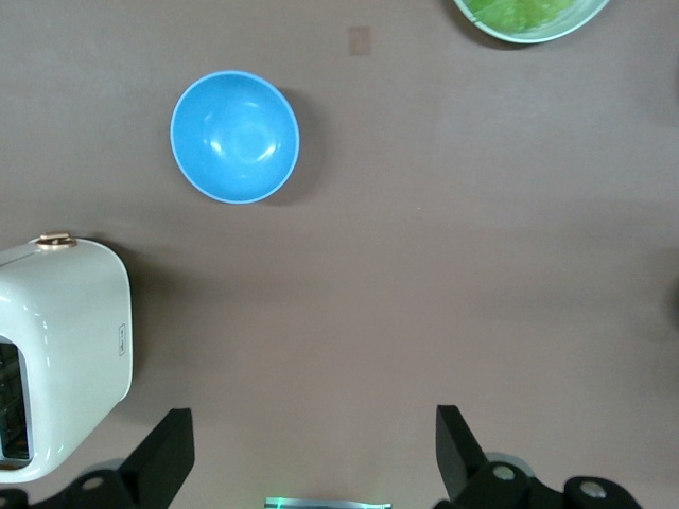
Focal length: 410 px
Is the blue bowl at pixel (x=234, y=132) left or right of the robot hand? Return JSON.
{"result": "left"}

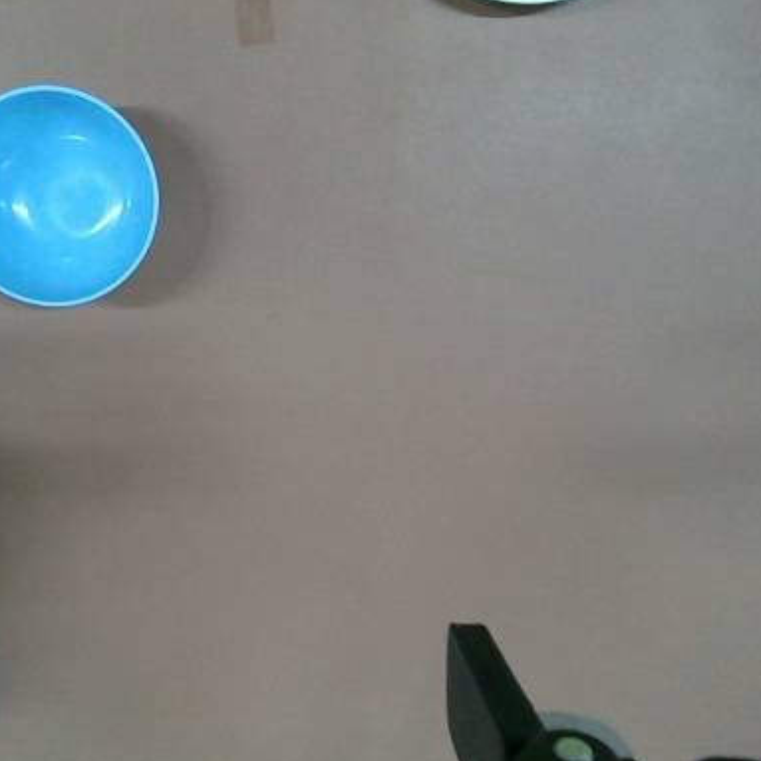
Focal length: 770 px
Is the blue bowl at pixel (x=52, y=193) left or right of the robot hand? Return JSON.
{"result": "left"}

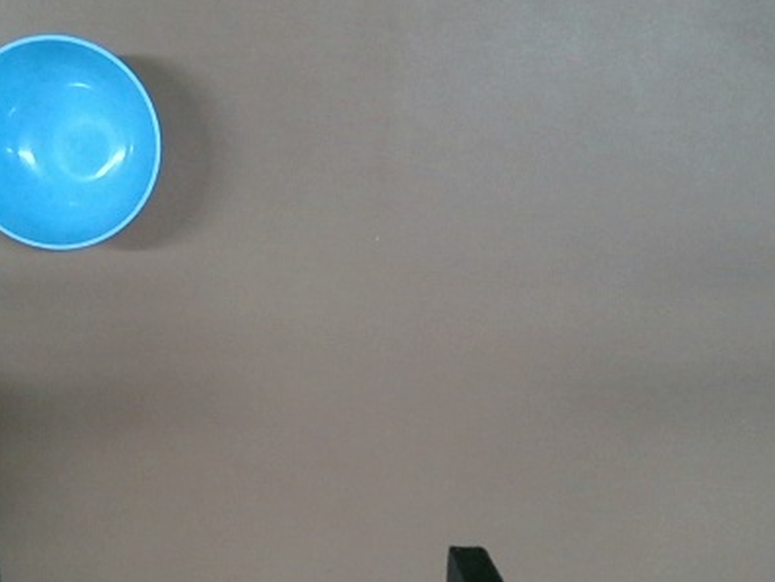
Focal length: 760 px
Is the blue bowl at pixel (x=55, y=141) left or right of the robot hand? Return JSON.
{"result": "left"}

